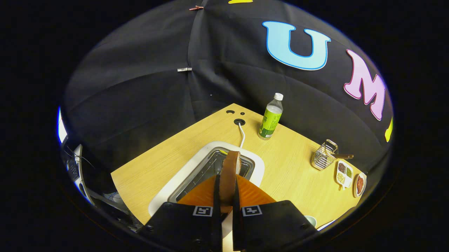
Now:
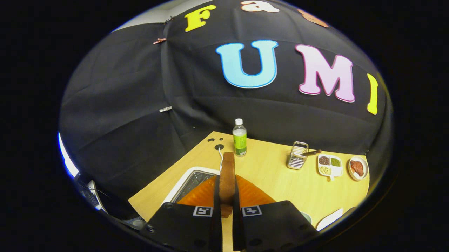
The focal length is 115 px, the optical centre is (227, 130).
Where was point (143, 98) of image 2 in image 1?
[163, 53]
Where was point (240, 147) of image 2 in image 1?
[269, 128]
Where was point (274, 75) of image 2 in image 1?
[323, 63]
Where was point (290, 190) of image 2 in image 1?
[310, 190]
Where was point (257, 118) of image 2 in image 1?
[291, 101]
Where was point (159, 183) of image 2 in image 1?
[155, 155]
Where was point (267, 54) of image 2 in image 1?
[320, 43]
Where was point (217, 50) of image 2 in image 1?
[264, 24]
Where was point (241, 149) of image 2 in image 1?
[269, 131]
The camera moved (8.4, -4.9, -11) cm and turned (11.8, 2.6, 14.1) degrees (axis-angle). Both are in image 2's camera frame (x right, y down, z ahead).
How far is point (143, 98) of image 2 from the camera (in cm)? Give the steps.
In image 1: (163, 53)
Lens distortion: too large to triangulate
Estimated depth ≈ 60.7 cm
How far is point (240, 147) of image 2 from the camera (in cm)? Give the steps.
In image 1: (269, 128)
Lens distortion: small
Without the rotation = (269, 128) rotated by (-11.8, -2.6, -14.1) degrees = (265, 142)
Parallax in x = 265 − 240 = 25 px
Pixels from centre = 265 − 227 = 38 px
Depth = (focal length × move right − pixels from centre × move ahead) / parallax = (115 × 8.4 − 38 × (-11)) / 25 = (966 − (-418)) / 25 = 1384 / 25 = 55.4 cm
